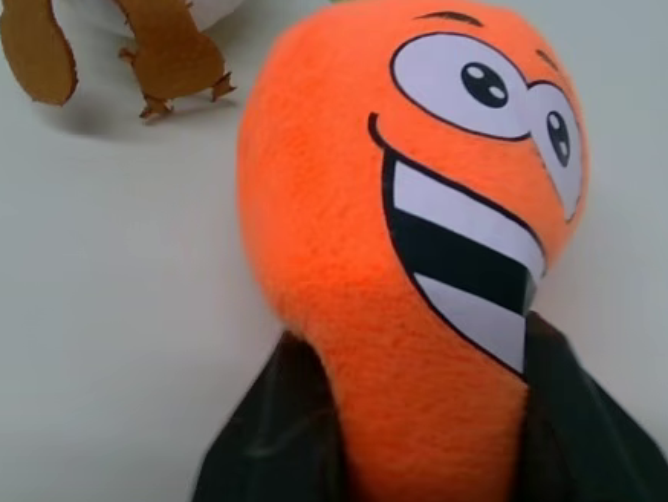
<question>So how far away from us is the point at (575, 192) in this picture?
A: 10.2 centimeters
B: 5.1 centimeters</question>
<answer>A</answer>
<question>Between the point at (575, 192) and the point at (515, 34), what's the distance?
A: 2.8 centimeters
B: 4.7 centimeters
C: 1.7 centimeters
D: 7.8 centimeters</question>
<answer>A</answer>
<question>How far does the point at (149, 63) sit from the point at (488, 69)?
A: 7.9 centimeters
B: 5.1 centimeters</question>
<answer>A</answer>
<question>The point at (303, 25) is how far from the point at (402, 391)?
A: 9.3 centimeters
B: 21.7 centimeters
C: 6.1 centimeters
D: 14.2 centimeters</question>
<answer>C</answer>
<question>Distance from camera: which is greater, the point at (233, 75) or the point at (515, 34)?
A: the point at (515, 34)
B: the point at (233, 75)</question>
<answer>B</answer>
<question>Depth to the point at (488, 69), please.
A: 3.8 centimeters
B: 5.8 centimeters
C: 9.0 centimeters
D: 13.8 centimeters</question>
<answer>C</answer>
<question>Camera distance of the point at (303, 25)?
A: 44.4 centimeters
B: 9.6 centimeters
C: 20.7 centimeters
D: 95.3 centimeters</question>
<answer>B</answer>
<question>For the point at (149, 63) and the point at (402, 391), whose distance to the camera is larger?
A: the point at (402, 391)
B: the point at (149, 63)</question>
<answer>B</answer>
